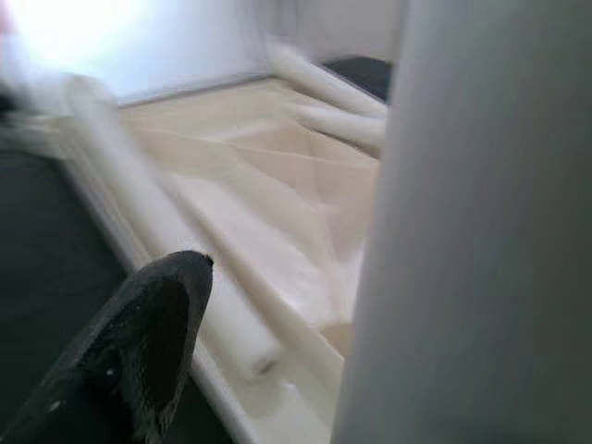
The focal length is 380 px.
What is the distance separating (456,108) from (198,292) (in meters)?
0.066

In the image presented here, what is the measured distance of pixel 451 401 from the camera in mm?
50

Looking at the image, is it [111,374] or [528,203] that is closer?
[528,203]

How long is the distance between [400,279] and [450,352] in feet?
0.036

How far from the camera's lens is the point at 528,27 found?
3.5 cm

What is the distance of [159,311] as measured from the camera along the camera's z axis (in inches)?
2.82

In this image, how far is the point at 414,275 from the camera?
49 mm

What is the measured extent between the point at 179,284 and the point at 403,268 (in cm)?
5.0

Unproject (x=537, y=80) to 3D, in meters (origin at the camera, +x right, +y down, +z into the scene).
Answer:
(0.023, -0.013, 0.036)

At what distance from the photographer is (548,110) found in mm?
36

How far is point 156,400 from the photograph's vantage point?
0.068 m

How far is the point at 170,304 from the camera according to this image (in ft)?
0.247

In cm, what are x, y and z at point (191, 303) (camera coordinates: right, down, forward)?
(-2.3, 1.8, 8.1)

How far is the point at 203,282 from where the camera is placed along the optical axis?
0.087 metres

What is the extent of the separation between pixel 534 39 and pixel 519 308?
0.092 feet

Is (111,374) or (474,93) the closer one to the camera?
(474,93)

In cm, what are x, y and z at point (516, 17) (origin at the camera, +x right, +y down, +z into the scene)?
(2.1, -1.9, 3.6)

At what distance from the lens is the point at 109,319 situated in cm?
6.5
